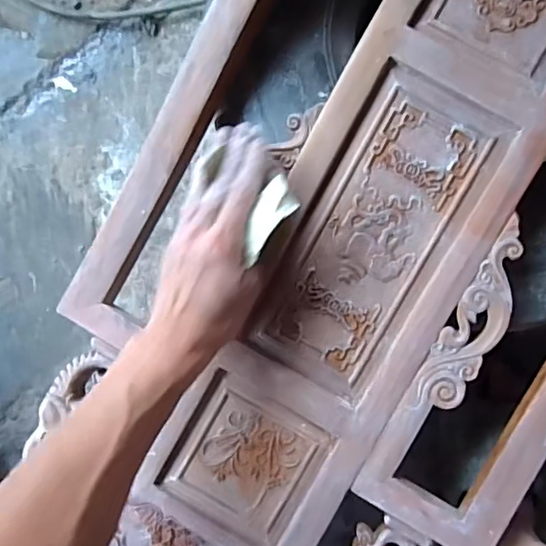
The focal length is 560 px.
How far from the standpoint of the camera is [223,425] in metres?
0.490

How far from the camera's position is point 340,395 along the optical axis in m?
0.472

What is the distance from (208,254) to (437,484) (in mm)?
379

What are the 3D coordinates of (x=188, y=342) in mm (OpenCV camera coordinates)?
(-57, 50, 400)

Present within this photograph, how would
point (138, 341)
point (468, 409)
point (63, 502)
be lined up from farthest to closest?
point (468, 409), point (138, 341), point (63, 502)

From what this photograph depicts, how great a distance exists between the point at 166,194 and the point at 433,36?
0.260m

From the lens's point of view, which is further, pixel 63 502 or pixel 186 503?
pixel 186 503

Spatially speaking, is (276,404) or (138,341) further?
(276,404)

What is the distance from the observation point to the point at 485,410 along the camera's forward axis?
0.556 m

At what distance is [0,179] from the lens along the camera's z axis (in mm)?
710

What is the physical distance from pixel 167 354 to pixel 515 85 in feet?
1.104

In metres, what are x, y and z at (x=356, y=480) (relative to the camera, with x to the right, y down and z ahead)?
(0.073, 0.177, 0.465)

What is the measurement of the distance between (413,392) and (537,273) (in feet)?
0.482

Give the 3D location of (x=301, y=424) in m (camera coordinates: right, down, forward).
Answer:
(0.027, 0.132, 0.479)

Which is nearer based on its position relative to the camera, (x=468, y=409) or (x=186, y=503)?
(x=186, y=503)

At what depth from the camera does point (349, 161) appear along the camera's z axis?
460 mm

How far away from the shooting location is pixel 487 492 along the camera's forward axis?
0.445 metres

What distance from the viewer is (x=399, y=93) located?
1.466 ft

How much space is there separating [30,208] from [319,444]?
454 millimetres

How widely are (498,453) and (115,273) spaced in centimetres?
36.4

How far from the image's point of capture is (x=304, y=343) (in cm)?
47.8

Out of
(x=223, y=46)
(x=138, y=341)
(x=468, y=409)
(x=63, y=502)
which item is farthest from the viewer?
(x=468, y=409)

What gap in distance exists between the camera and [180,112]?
48.5 centimetres
